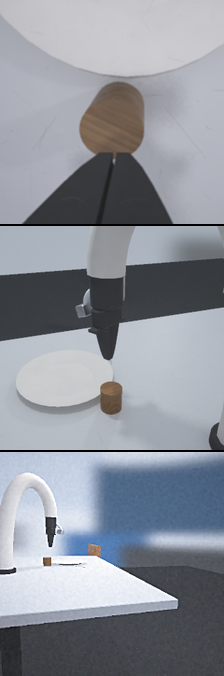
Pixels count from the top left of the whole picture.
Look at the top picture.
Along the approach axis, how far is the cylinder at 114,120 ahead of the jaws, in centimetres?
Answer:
5.9 cm
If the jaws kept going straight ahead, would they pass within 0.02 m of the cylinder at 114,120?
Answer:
yes
